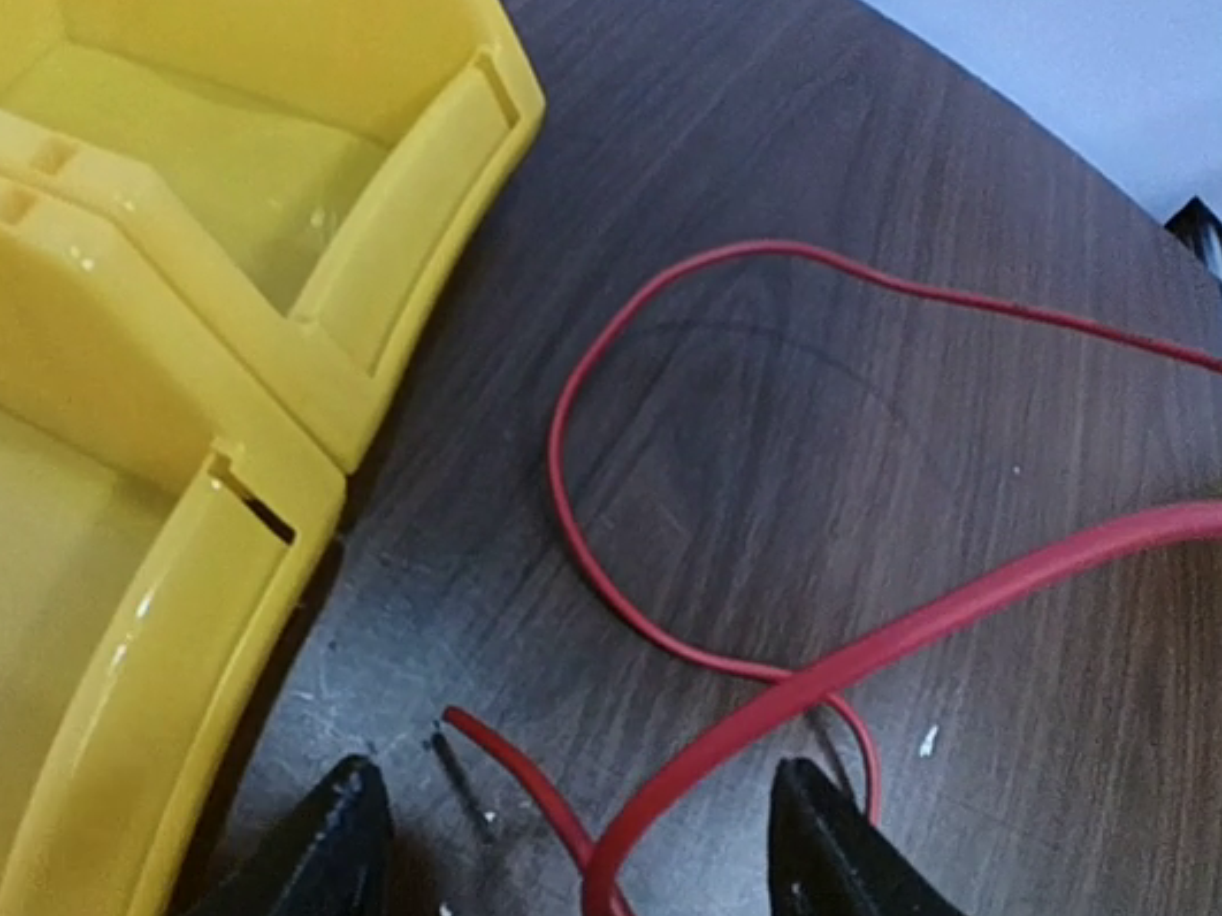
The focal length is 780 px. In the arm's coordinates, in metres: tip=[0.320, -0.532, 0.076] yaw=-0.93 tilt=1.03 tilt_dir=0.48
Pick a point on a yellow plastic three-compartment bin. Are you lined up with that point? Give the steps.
Yellow plastic three-compartment bin: pixel (173, 116)
Spot straight below the gripper: (504, 818)
Offset right in the picture ≈ -0.114 m
Offset up in the picture ≈ 0.173 m
Picture right, in the arm's axes = (cos(yaw), sin(yaw)) = (cos(-0.93), sin(-0.93)) = (0.598, -0.802)
Picture up, in the arm's axes = (-sin(yaw), cos(yaw)) = (0.802, 0.598)
Move = offset right × picture right + offset up × picture up = -0.114 × (0.598, -0.802) + 0.173 × (0.802, 0.598) = (0.071, 0.195) m
Target = tip + move = (0.320, -0.532) + (0.071, 0.195) = (0.391, -0.337) m
Distance to move = √(0.071² + 0.195²) = 0.208 m
Lined up (within 0.02 m)? 0.208 ≥ 0.02, so no
